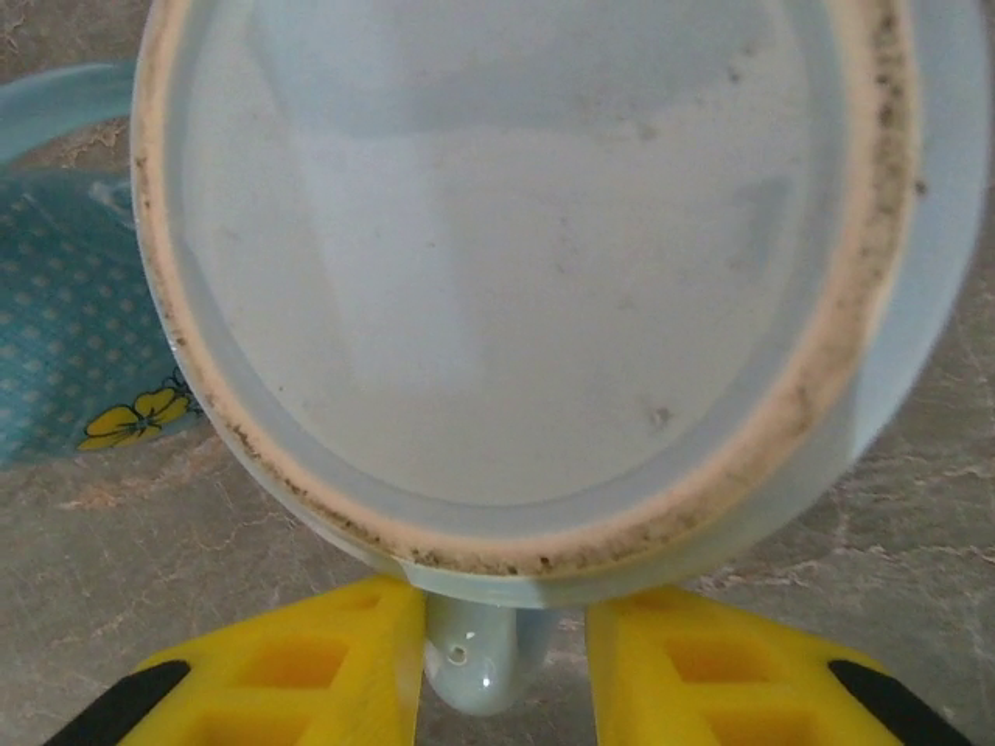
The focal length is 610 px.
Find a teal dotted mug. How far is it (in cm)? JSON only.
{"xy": [90, 381], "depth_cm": 14.6}
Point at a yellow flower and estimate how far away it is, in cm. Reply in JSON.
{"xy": [122, 426], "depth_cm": 16.0}
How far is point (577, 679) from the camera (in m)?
0.17
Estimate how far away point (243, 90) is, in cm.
7.6
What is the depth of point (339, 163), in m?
0.07
